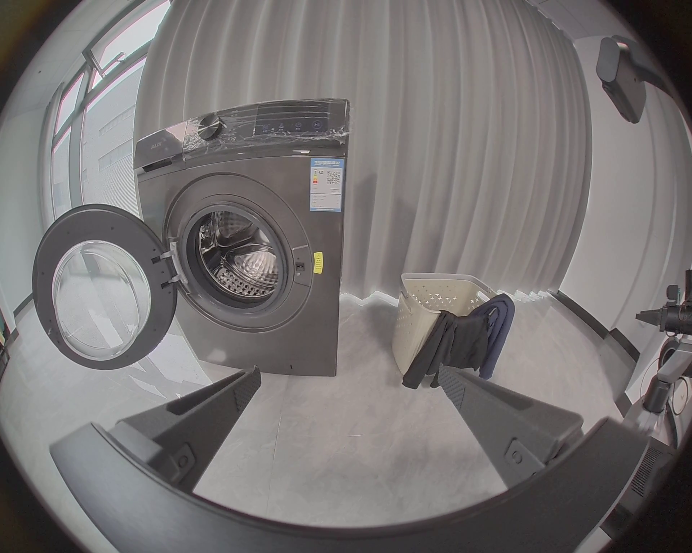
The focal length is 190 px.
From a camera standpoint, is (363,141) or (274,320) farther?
(363,141)

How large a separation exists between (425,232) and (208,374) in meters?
1.287

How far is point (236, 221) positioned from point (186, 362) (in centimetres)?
66.8

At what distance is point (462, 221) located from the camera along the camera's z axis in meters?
0.998

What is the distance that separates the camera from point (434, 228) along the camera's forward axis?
3.298 ft

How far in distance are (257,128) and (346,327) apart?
0.894m

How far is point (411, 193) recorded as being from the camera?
90.9 cm

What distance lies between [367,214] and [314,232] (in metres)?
0.599

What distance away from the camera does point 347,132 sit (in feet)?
1.045

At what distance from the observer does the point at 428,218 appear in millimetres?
1005

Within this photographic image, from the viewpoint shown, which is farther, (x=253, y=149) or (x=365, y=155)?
(x=365, y=155)

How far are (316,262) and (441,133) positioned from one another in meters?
0.991

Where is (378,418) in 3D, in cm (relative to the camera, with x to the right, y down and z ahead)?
(11.1, 48.7, 54.3)

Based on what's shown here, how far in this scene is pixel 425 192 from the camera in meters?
0.886

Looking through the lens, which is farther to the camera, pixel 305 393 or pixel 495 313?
pixel 305 393

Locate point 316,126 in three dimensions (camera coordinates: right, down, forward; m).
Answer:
(-0.057, -0.295, 0.309)

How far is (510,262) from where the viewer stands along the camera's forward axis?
3.771ft

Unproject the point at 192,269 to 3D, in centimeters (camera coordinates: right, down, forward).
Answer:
(-45.8, -2.0, 46.7)

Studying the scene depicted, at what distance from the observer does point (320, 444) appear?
0.454 meters

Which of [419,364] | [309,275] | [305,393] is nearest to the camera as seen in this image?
[309,275]

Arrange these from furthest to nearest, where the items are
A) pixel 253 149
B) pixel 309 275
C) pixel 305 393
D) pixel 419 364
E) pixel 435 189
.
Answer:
pixel 435 189, pixel 305 393, pixel 419 364, pixel 309 275, pixel 253 149

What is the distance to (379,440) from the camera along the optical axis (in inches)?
18.50

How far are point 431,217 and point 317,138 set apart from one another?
873 mm
